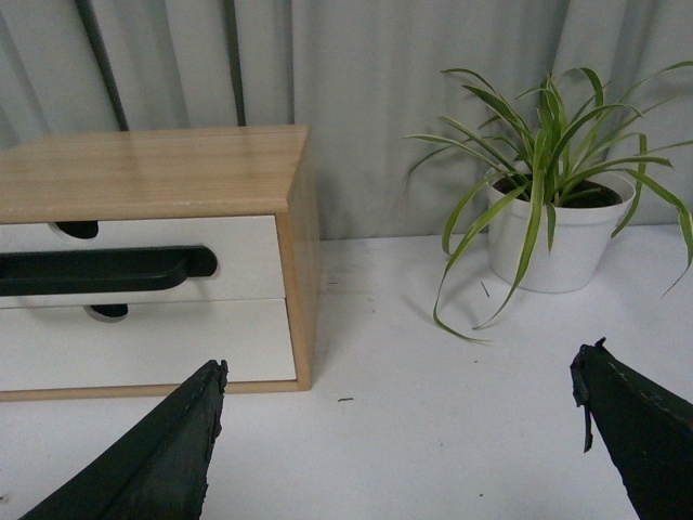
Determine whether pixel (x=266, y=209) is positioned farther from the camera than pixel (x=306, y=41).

No.

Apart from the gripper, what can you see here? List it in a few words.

Wooden drawer unit, potted plant, grey curtain, white tabletop

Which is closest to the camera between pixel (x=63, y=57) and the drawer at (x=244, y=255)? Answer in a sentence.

The nearer to the camera, of pixel (x=63, y=57) and the drawer at (x=244, y=255), is the drawer at (x=244, y=255).

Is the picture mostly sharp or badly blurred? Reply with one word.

Sharp

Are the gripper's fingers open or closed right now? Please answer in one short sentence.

The gripper is open, with its two dark fingers spread apart.

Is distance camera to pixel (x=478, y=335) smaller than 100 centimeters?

Yes.

